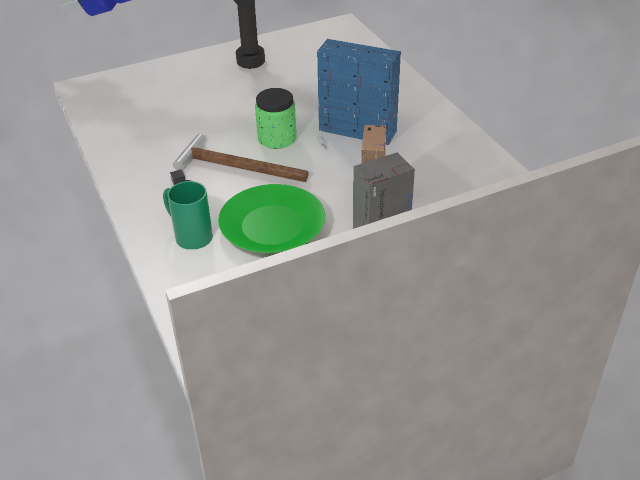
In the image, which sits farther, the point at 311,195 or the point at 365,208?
the point at 311,195

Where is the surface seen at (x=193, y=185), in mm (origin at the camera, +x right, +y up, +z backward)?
(-240, 104, -1537)

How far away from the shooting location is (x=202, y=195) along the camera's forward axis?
1542mm

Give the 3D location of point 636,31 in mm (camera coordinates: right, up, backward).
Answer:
(1398, 921, -3574)

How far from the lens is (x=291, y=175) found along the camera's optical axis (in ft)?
5.567

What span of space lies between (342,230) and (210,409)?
19.97 inches

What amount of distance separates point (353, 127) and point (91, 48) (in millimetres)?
2136

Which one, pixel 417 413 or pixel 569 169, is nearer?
pixel 569 169

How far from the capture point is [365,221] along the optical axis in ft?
4.926

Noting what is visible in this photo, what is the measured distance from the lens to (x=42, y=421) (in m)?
2.066

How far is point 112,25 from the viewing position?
146.28 inches

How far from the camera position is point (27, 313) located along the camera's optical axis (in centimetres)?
235.3

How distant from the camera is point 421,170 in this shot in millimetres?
1729

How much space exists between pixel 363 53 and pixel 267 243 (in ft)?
1.532

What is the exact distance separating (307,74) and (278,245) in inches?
25.82

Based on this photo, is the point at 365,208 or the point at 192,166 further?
the point at 192,166

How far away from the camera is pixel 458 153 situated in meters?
1.773

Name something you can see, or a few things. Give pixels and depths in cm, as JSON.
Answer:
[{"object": "box", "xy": [357, 88], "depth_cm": 173.8}, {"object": "mug", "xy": [189, 216], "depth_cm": 149.9}]
